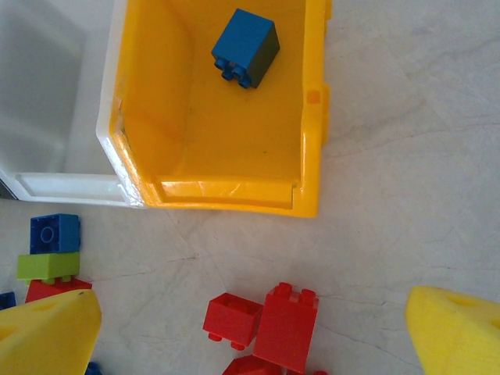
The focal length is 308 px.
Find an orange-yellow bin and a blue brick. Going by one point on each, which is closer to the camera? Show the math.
Orange-yellow bin: at (312, 117), depth ≈ 15.1 cm
Blue brick: at (245, 46), depth ≈ 21.3 cm
Depths: 15.1 < 21.3
Closer to the camera: orange-yellow bin
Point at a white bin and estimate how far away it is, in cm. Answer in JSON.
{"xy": [69, 188], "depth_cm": 23.1}
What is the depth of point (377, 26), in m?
0.23
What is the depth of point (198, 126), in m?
0.25
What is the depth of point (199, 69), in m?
0.26
